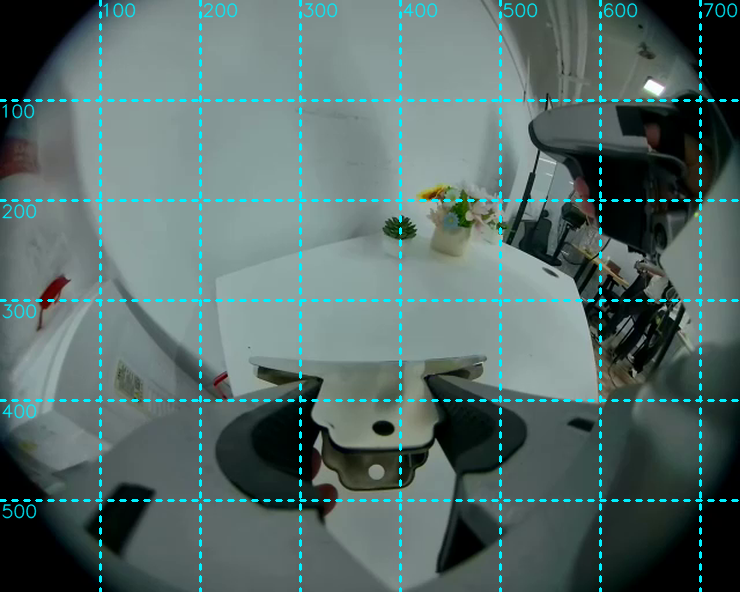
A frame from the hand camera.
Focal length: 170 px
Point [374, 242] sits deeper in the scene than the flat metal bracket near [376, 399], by 36 centimeters.
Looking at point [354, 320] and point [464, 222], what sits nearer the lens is point [354, 320].
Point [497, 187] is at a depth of 118 centimeters.
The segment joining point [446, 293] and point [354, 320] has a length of 17 centimeters.
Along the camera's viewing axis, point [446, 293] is 30 centimeters out.
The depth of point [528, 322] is 25 centimeters.
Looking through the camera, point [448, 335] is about 22 centimeters away.
